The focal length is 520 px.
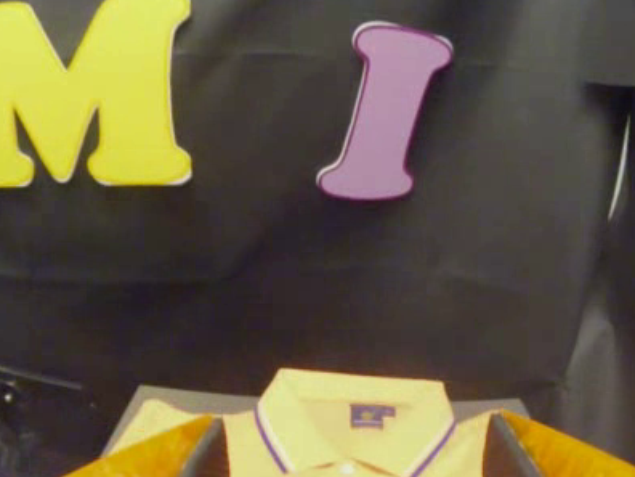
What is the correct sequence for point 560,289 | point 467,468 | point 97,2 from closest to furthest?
point 467,468
point 97,2
point 560,289

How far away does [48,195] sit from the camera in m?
0.70

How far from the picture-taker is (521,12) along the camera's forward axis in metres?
0.65

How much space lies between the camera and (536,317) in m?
0.73

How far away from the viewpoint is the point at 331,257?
0.79 m

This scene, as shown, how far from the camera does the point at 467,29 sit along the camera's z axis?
661 millimetres

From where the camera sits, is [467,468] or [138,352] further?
[138,352]

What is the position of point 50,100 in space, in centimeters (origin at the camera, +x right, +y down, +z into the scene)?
(-38.5, -21.8, 64.0)

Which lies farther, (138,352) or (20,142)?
(138,352)

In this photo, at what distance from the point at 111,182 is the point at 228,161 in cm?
17.5

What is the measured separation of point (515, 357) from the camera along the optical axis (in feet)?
2.49

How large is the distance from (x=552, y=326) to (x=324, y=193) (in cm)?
41.6

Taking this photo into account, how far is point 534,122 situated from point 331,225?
343mm

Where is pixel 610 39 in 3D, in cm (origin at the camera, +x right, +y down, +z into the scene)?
(39.5, -31.1, 57.3)

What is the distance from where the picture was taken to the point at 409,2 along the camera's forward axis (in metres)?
0.64

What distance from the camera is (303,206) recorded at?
29.37 inches

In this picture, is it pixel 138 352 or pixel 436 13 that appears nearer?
pixel 436 13

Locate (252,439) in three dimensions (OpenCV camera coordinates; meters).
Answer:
(-0.056, 0.187, 0.390)

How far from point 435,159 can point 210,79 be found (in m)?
0.34

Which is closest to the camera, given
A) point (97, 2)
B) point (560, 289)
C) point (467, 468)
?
point (467, 468)

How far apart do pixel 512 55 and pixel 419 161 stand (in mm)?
229

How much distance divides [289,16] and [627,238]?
0.59m

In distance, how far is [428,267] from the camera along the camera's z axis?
0.78 meters
